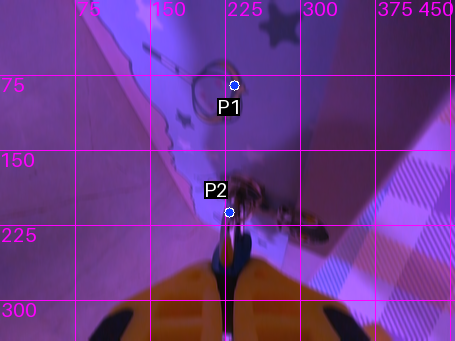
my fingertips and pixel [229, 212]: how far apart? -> ~2.5 centimetres
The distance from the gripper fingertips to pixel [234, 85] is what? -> ~6.4 centimetres
